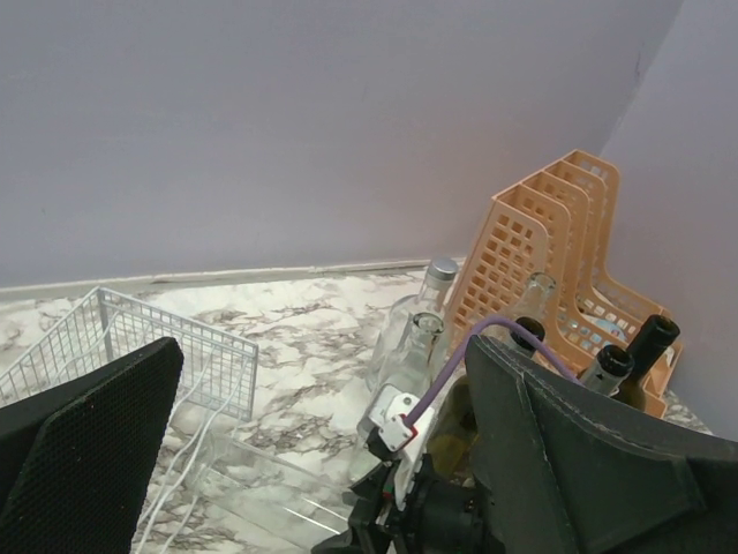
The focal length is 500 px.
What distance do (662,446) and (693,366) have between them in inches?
38.14

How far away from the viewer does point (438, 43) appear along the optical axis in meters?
0.729

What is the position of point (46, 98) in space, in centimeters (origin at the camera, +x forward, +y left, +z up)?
(58.5, 39.1, 21.6)

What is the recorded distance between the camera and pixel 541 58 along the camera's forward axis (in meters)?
0.811

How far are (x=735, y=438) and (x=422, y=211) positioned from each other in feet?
2.079

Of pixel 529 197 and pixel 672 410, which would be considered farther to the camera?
pixel 672 410

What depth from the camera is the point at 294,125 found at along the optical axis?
727 millimetres

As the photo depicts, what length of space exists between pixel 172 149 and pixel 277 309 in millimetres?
289

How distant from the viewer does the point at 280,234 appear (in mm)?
847

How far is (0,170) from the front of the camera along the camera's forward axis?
0.617 m

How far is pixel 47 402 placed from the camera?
0.089 metres

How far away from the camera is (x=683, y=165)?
872mm

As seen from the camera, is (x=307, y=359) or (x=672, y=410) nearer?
(x=307, y=359)

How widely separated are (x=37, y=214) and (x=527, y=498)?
2.500ft

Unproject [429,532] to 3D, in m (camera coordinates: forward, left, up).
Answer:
(0.372, -0.045, -0.191)

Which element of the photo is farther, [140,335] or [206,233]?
[206,233]

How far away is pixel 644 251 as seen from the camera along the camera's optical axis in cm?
94.9

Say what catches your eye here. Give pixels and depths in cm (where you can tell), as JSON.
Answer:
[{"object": "bottle", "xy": [256, 486], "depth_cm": 56.8}, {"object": "rack", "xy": [119, 346]}]
